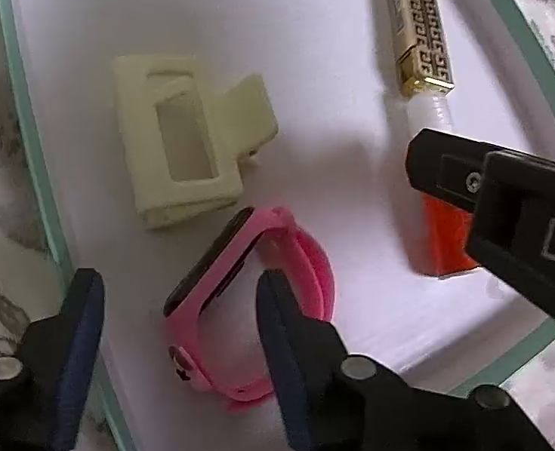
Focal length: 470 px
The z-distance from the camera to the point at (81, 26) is 16.3 cm.
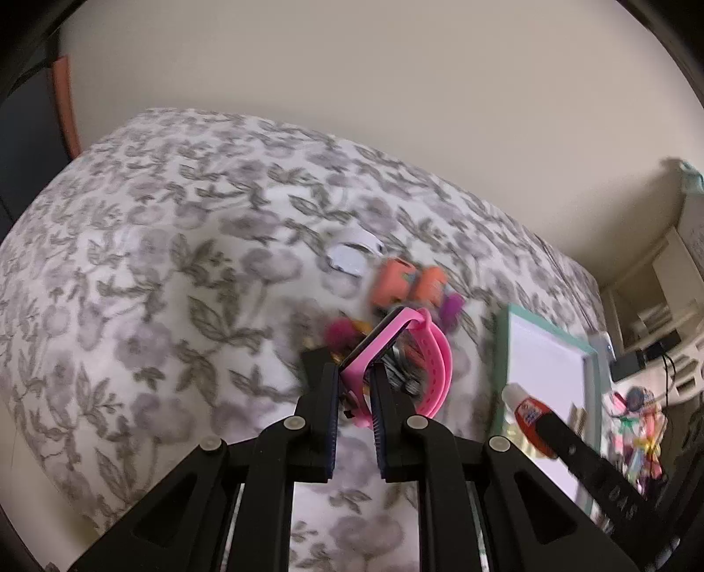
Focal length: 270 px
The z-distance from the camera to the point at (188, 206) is 29.9 cm.
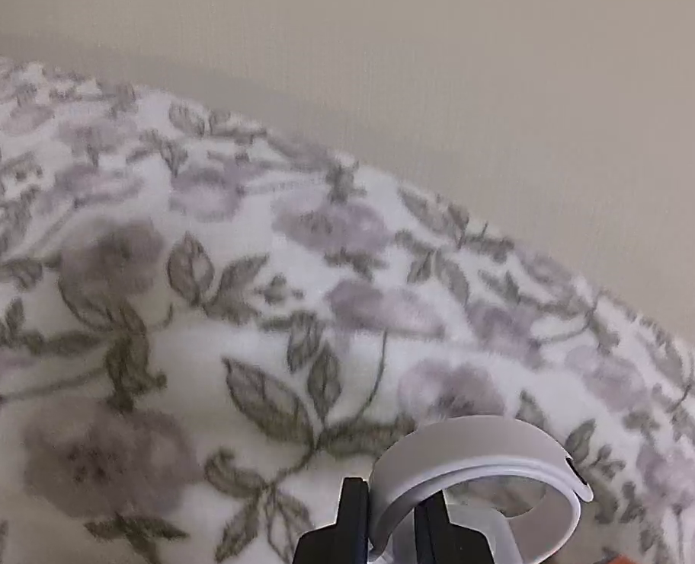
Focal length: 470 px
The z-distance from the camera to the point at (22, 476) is 14.5 cm.
